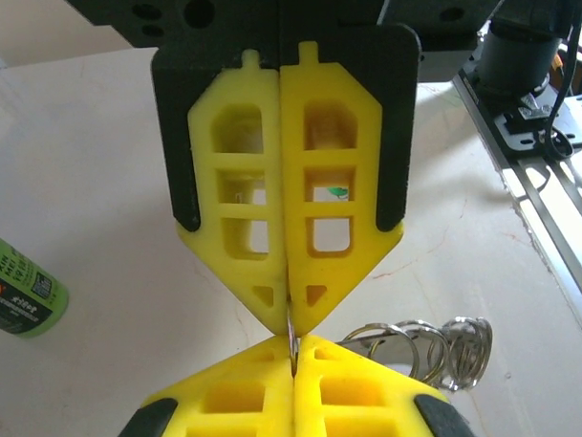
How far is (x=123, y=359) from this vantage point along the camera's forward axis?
26.9 cm

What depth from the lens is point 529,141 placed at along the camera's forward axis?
1.100 ft

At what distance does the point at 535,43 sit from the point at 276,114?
1.164ft

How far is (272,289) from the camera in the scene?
0.283ft

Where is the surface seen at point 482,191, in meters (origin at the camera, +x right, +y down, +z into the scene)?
(0.161, -0.023, 0.316)

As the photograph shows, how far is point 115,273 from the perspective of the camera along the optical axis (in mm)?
318

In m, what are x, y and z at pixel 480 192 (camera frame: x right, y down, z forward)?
(0.159, -0.022, 0.315)

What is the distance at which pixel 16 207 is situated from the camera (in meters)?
0.386

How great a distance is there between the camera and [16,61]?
0.676m

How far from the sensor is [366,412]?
0.199 feet

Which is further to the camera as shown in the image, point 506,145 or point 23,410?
point 506,145

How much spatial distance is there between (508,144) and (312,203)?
1.063ft

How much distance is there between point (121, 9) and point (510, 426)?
10.47 inches

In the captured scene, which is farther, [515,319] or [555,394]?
[515,319]

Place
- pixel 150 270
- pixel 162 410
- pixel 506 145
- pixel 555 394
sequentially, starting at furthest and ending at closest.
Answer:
pixel 506 145 → pixel 150 270 → pixel 555 394 → pixel 162 410

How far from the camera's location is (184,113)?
75 millimetres

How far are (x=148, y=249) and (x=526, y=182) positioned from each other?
12.97 inches

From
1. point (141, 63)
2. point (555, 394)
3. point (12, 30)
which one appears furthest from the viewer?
point (12, 30)

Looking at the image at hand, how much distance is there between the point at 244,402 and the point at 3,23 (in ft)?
2.667

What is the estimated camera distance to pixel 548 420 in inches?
8.35

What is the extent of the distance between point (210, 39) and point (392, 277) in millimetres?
239

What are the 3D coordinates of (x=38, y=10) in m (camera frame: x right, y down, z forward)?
(-0.415, -0.343, 0.609)
